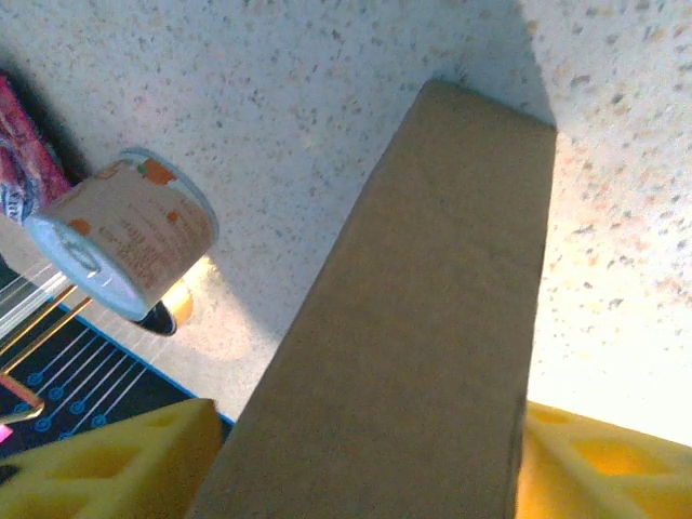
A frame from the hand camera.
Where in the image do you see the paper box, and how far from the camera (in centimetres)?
[431, 324], 7.4 centimetres

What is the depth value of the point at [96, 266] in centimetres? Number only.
21.4

